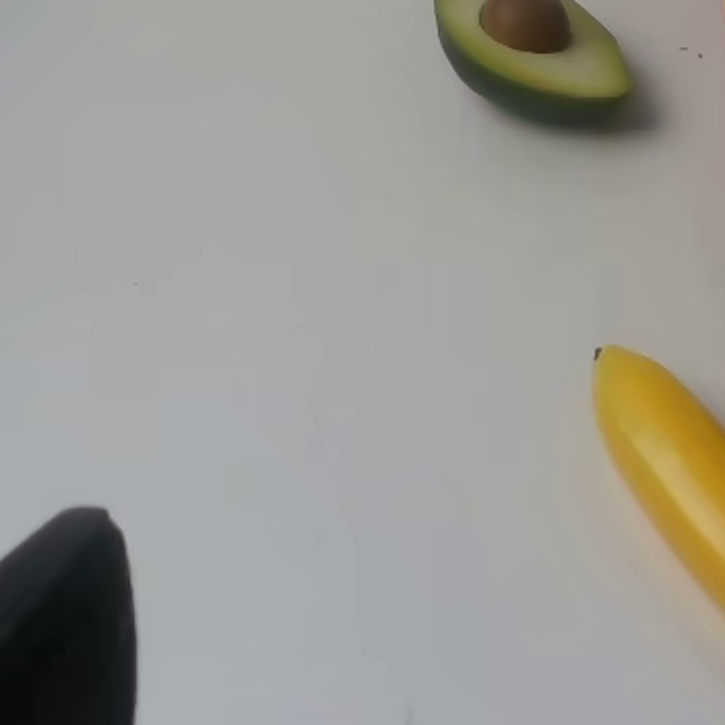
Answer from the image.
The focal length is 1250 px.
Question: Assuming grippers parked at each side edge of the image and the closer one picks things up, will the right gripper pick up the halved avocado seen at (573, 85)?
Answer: yes

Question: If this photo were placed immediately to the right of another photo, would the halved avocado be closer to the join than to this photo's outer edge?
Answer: no

